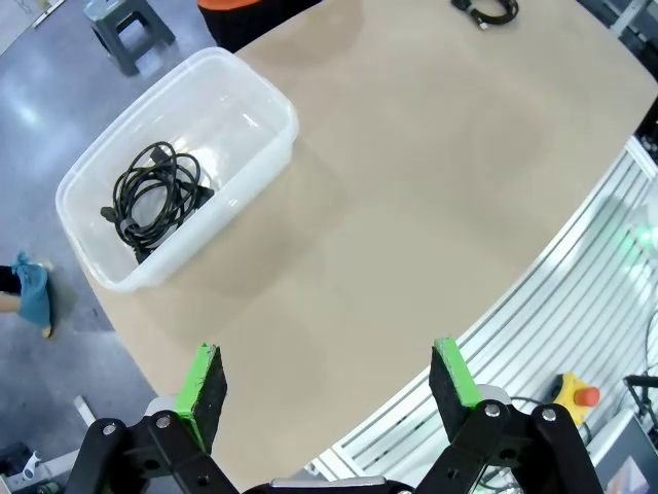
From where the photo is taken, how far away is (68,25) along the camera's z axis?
1.821m

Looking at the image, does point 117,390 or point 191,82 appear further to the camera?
point 117,390

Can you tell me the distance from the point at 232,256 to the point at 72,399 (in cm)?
148.8

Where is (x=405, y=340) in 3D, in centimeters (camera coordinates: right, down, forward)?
(10.7, 11.6, 49.1)

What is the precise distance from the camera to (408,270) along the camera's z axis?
0.508 meters

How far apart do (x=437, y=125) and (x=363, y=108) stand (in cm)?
12.0

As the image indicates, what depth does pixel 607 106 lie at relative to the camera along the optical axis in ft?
1.800

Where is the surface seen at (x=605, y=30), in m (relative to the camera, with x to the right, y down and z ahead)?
(0.670, -0.539, 0.591)

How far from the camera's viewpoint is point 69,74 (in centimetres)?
171.8

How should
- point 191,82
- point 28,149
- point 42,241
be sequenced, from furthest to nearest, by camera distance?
point 28,149, point 42,241, point 191,82

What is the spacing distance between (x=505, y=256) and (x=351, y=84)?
364mm

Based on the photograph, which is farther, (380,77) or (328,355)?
(380,77)

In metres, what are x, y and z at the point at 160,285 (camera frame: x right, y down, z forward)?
(-0.247, 0.046, 0.518)

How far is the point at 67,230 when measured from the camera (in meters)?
0.422

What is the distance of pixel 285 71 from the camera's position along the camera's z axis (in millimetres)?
580

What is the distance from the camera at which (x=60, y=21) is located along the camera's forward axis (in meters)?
1.843

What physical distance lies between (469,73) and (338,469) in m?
0.739

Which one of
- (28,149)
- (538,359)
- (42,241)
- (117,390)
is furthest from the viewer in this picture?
(28,149)

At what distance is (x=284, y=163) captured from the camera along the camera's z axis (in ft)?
1.681

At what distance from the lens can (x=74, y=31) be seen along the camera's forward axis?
5.900 ft

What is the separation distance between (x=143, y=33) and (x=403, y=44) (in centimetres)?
184.5

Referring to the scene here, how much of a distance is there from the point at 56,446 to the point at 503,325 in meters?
1.957
